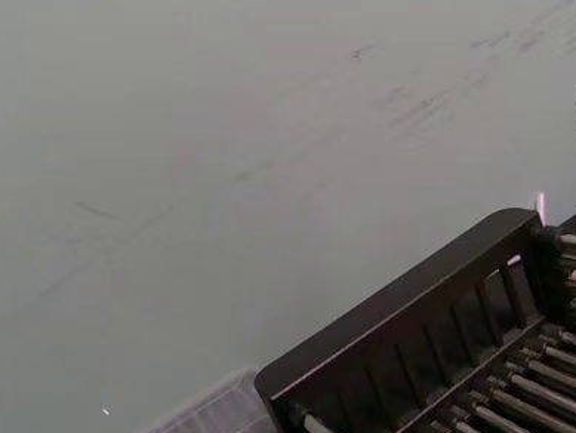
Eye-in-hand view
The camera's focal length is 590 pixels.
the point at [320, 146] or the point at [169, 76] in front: the point at [169, 76]
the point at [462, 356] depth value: 42 cm
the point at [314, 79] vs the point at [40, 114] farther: the point at [314, 79]
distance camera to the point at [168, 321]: 45 cm
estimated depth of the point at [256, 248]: 46 cm
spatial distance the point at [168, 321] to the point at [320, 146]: 18 cm
